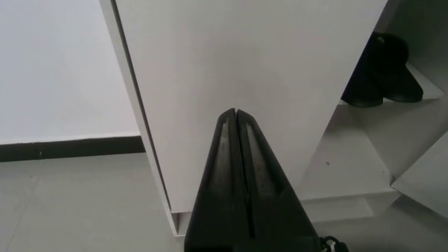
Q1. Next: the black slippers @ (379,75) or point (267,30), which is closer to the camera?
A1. Point (267,30), it seems.

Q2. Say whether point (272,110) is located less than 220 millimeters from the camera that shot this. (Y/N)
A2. N.

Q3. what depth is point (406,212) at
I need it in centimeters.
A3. I'd say 68.7 centimeters.

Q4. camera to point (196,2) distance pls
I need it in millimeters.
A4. 210 millimeters or so.

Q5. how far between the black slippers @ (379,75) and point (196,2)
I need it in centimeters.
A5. Around 38.2 centimeters.

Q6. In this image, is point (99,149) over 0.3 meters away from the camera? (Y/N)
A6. Y.

